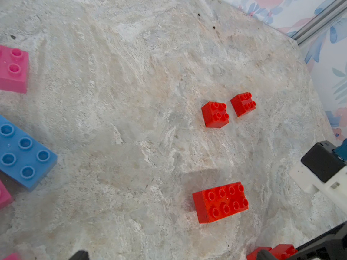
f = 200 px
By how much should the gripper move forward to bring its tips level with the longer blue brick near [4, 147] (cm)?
Roughly 7.8 cm
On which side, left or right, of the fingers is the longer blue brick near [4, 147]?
Left
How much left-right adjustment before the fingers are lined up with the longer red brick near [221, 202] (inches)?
2.1 in to the right
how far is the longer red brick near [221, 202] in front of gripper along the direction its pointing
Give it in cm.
Roughly 11.1 cm
